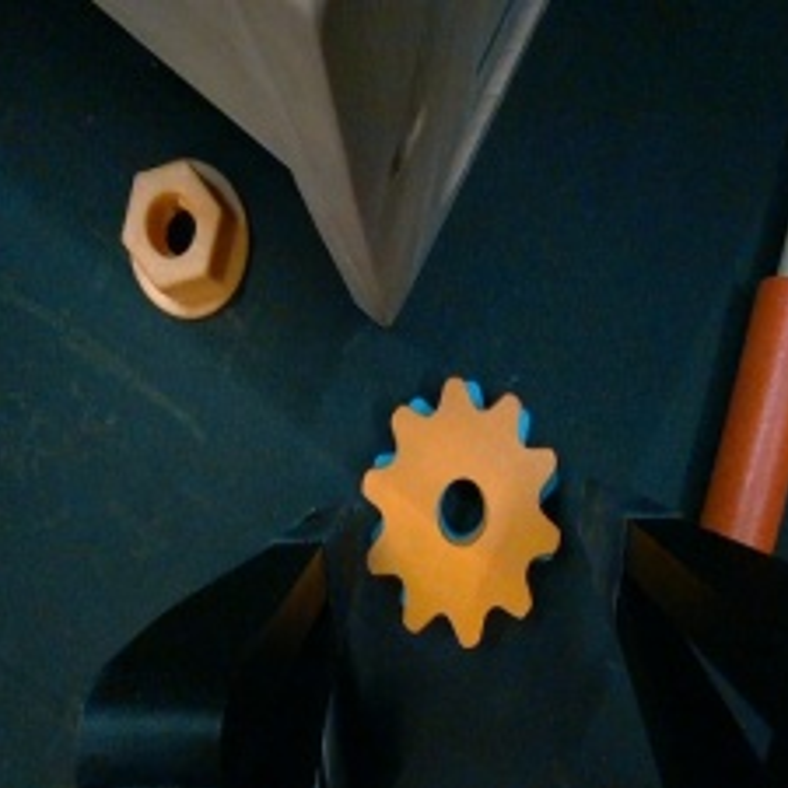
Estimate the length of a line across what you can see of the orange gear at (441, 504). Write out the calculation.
Actual size ≈ 4.9 cm
Opposite edges: (370, 473), (552, 554)
Size in pixels = √((552 − 370)² + (554 − 473)²) = 199 px
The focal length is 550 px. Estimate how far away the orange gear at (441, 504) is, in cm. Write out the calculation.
Depth = focal length × actual size / size in pixels = 550 × 4.9 / 199 = 13.5 cm
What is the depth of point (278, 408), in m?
0.15
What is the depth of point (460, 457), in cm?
14.2
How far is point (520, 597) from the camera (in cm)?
14.2
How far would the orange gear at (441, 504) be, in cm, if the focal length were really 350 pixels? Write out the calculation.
Depth = focal length × actual size / size in pixels = 350 × 4.9 / 199 = 8.6 cm
